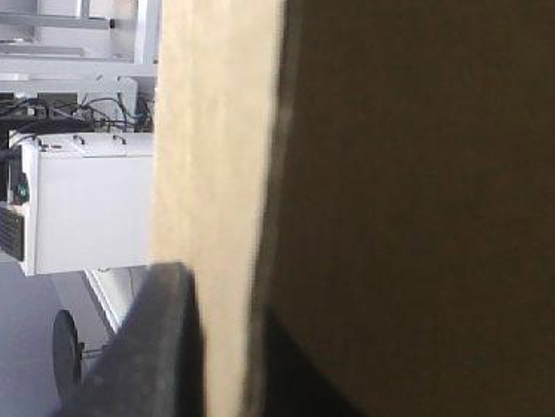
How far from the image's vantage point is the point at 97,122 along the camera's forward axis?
294.1cm

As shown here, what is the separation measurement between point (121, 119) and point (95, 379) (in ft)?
9.895

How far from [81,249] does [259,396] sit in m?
2.486

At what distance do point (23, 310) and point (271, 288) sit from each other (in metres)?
4.086

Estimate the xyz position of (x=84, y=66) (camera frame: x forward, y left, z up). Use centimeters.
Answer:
(286.0, 77.4, 56.8)

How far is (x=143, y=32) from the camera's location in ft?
9.257

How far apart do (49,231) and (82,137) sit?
1.330 ft

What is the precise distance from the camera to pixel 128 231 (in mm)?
2550

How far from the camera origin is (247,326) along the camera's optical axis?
0.311 feet

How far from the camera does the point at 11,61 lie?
2.731 metres

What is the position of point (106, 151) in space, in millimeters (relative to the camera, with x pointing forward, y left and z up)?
(2506, 592, 195)

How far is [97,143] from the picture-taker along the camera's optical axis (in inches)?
101.21

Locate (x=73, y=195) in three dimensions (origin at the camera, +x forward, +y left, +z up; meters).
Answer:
(2.420, 0.680, 0.039)

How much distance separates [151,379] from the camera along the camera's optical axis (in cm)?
8.4

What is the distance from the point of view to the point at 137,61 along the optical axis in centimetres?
287.1

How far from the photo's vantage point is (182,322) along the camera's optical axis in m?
0.098
